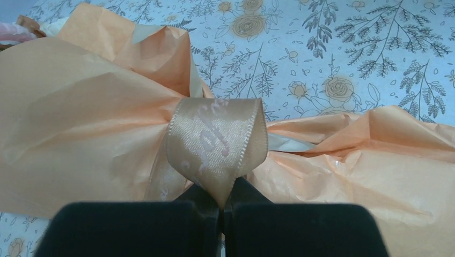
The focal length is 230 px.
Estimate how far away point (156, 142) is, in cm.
16.6
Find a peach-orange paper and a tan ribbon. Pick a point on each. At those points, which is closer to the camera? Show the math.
Peach-orange paper: at (90, 96), depth ≈ 15.3 cm
Tan ribbon: at (213, 146), depth ≈ 7.8 cm
Comparison: 7.8 < 15.3
Closer to the camera: tan ribbon
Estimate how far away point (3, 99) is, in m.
0.140
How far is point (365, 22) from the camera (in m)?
0.253
